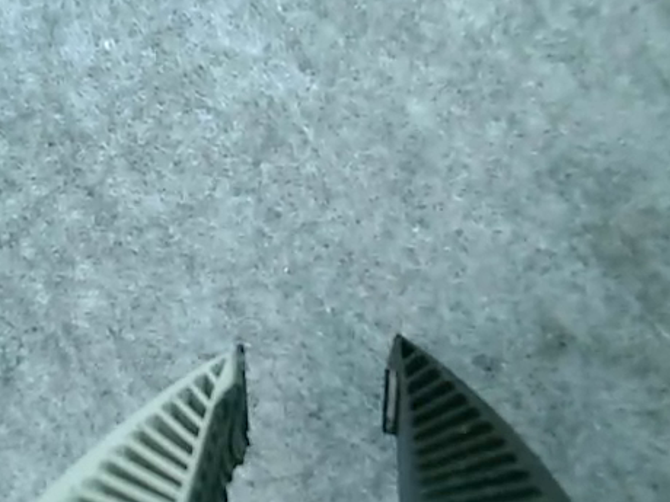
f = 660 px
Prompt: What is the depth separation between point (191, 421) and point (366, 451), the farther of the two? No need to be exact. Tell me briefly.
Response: The gap is 4cm.

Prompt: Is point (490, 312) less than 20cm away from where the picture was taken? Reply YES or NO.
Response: YES

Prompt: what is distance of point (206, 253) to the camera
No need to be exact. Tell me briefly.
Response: 14cm or so.

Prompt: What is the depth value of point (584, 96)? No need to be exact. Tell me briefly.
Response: It's about 14cm away.

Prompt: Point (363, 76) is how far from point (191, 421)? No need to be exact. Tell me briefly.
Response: Close to 8cm.

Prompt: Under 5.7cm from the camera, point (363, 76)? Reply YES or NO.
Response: NO

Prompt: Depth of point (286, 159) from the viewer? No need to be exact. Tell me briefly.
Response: Roughly 14cm.

